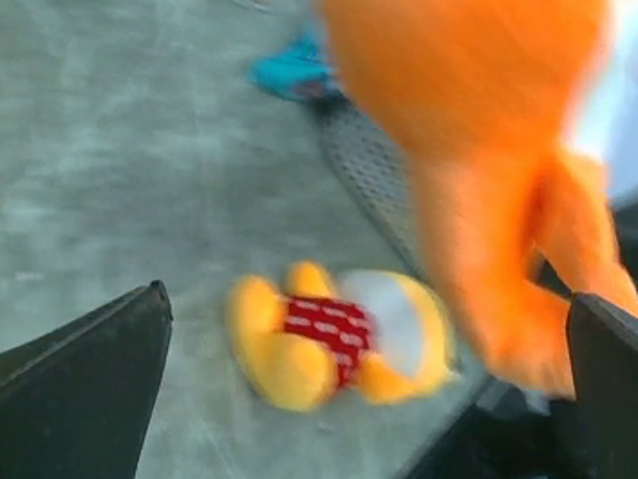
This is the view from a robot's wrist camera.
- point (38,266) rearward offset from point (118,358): 0.293 m.
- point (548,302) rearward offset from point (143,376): 0.077 m.
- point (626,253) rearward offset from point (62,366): 0.146 m.
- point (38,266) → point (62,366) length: 0.336 m.
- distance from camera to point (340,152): 0.640 m.
